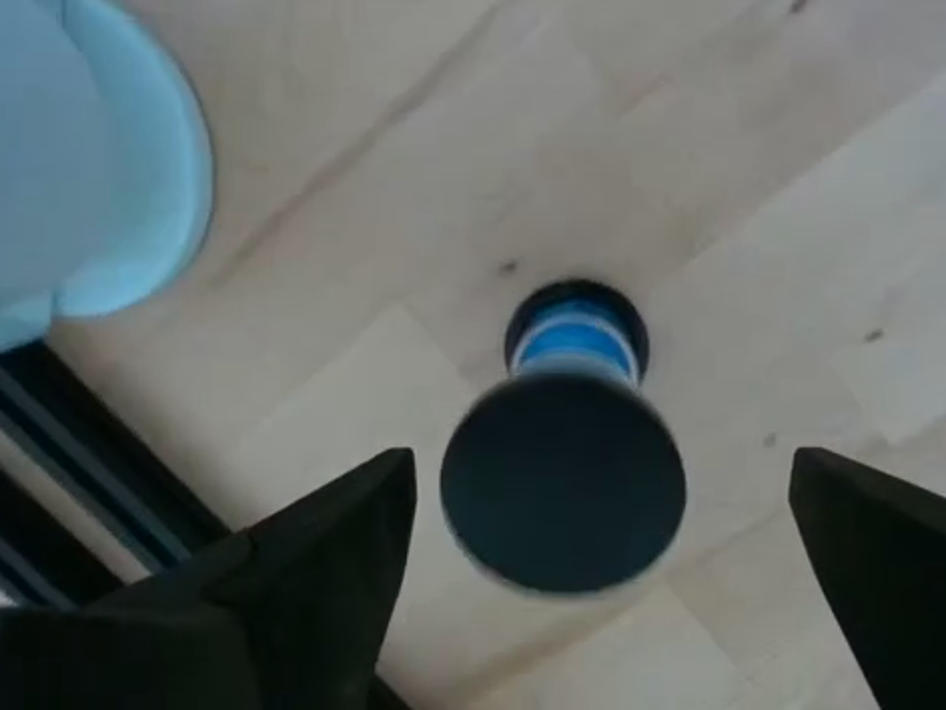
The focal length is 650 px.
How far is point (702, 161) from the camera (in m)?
0.188
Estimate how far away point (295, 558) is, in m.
0.067
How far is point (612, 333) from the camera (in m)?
0.186
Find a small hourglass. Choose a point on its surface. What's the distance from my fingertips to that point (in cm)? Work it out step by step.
Where the fingertips would meet: at (600, 469), depth: about 11.0 cm
Small hourglass: at (566, 480), depth: about 11.6 cm
Forward = object depth - fingertip depth = 11.6 - 11.0 = 0.6 cm
Right of the fingertips: about -0.6 cm
Down from the fingertips: about 0.3 cm
Straight-line distance = sqrt(forward^2 + right^2 + down^2) = sqrt(0.6^2 + (-0.6)^2 + 0.3^2) = 0.9 cm
